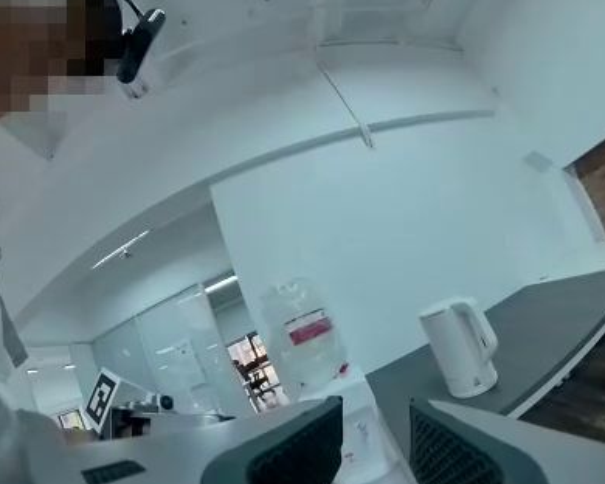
[INFO] pixel (x=582, y=377) depth (from camera): 648 millimeters.
[INFO] pixel (x=382, y=250) depth: 1240 millimeters.
[INFO] pixel (x=421, y=179) z distance from camera: 1354 millimeters.
[INFO] nearer of pixel (x=475, y=309) and pixel (x=337, y=76): Pixel (x=475, y=309).
[INFO] farther from viewpoint pixel (x=286, y=317) vs pixel (x=359, y=306): Pixel (x=359, y=306).
